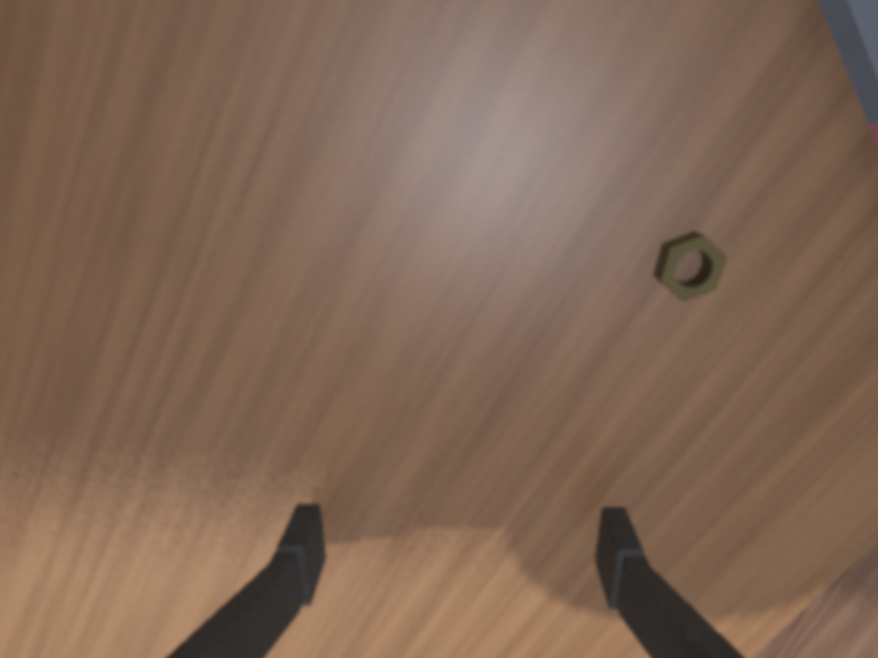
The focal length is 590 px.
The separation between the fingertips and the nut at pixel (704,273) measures 8.9 cm.
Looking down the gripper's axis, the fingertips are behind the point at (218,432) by 0.6 cm.
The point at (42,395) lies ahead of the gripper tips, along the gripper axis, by 0.6 cm.
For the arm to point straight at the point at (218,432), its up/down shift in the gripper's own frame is 2.8 cm up.
